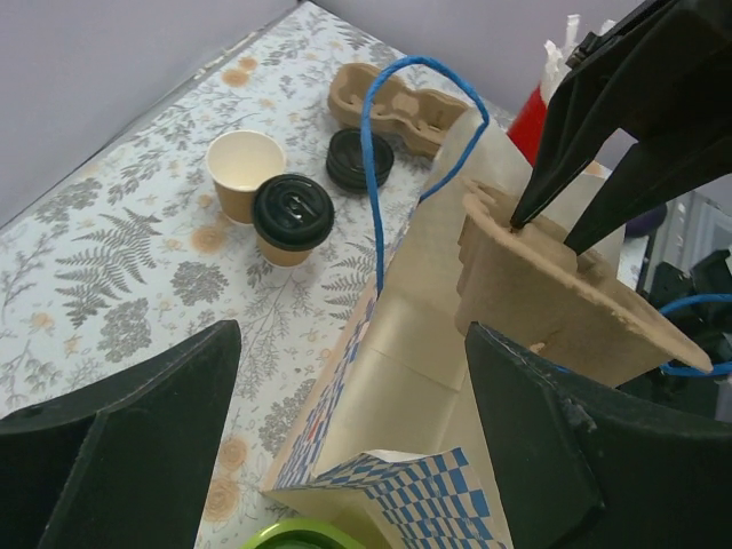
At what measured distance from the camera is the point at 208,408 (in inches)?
4.72

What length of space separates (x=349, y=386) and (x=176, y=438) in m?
0.409

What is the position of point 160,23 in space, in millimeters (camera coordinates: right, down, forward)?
(-255, -332, 577)

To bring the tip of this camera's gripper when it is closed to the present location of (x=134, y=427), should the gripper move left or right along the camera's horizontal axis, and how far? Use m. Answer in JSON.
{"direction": "left", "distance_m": 0.039}

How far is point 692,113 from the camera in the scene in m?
0.184

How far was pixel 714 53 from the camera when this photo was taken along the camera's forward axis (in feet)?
0.523

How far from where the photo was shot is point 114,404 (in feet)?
0.258

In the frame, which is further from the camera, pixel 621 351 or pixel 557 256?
pixel 557 256

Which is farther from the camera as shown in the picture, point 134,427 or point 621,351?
point 621,351

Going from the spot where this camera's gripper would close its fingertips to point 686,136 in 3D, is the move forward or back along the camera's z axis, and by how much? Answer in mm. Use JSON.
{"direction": "forward", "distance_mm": 41}

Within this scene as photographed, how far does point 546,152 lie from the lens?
0.781ft

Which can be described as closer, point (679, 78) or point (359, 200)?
point (679, 78)

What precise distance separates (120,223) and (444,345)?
1.364 feet

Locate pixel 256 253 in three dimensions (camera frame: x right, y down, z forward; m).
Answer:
(-0.123, -0.031, 0.551)

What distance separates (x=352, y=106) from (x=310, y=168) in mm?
102

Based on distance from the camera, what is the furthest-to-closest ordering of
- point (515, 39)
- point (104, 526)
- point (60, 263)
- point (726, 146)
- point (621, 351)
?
point (515, 39), point (60, 263), point (726, 146), point (621, 351), point (104, 526)

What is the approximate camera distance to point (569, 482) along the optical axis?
78 mm

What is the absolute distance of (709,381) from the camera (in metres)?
0.594

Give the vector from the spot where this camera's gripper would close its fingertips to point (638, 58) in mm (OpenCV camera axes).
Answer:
(113, -105, 27)

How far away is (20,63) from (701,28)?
0.557 metres

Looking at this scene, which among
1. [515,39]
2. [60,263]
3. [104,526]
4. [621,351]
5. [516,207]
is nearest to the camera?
[104,526]

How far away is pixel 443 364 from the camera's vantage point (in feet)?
1.742

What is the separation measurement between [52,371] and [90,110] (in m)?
0.320

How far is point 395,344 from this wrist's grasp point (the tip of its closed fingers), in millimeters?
389

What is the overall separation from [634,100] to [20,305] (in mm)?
559

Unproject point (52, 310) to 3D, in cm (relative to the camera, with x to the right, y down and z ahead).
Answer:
(-32.4, 3.4, 47.2)

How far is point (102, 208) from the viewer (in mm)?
538
